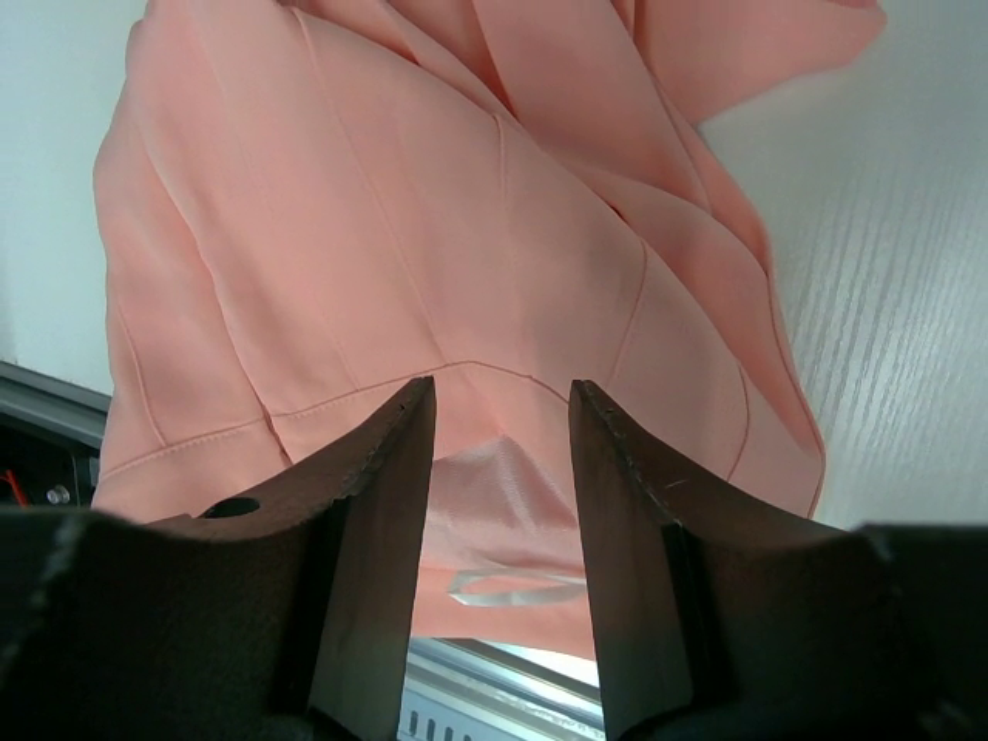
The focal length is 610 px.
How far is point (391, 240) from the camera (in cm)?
21.0
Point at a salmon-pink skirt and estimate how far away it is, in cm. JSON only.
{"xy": [388, 232], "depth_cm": 20.9}
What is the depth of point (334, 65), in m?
0.194
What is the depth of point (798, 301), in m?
0.221
